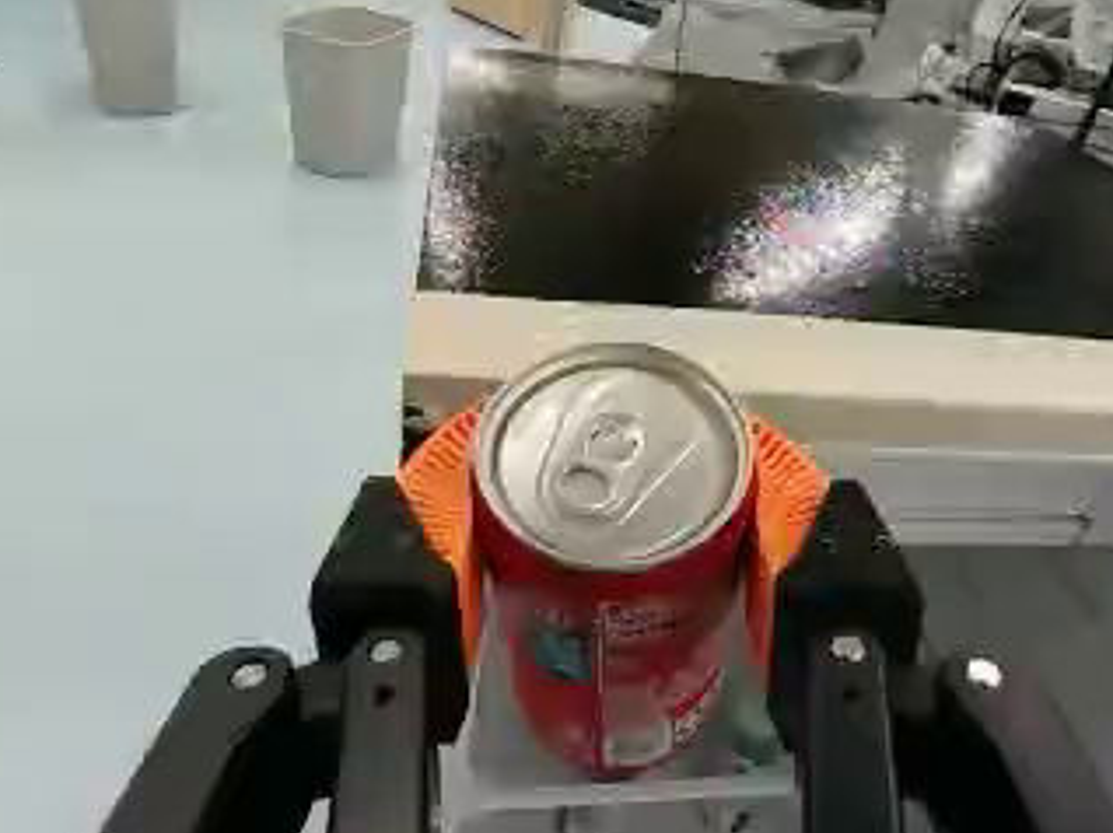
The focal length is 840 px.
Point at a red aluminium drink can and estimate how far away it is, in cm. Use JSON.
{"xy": [610, 449], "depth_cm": 17.2}
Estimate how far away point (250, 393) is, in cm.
140.3
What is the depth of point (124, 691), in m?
0.929
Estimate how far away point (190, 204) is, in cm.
192.4
